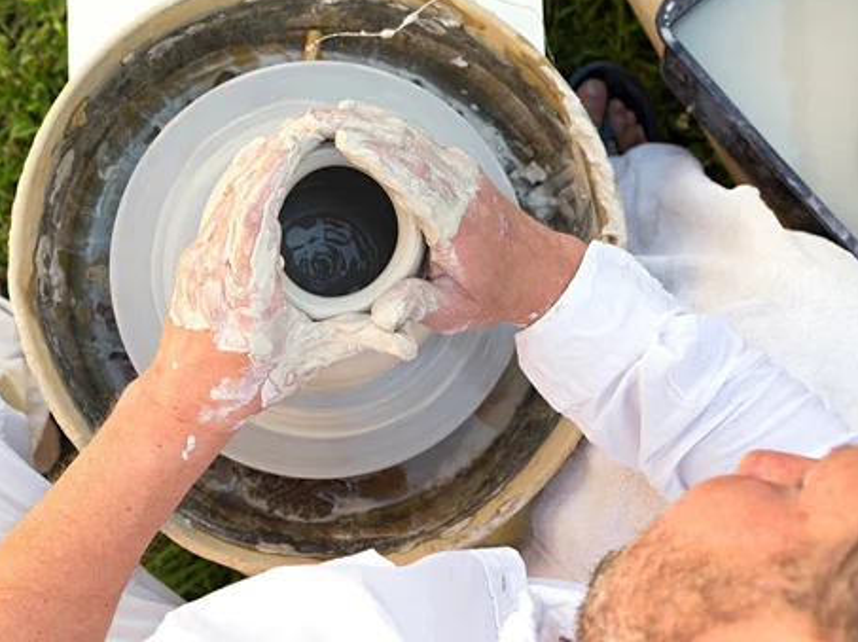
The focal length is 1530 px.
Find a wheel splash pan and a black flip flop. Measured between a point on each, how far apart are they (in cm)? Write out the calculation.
Wheel splash pan: at (197, 67), depth ≈ 118.7 cm
Black flip flop: at (620, 93), depth ≈ 144.5 cm
Offset across the image ≈ 37.6 cm
Depth offset = 144.5 - 118.7 = 25.8 cm
Distance = sqrt(offset across the image^2 + depth offset^2) = sqrt(37.6^2 + 25.8^2) = 45.6 cm
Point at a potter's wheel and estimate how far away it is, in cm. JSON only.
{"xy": [175, 224], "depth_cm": 113.2}
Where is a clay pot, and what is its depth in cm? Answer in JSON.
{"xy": [345, 252], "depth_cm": 105.8}
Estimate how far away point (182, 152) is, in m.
1.14
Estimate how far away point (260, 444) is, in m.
1.15
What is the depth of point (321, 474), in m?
1.15
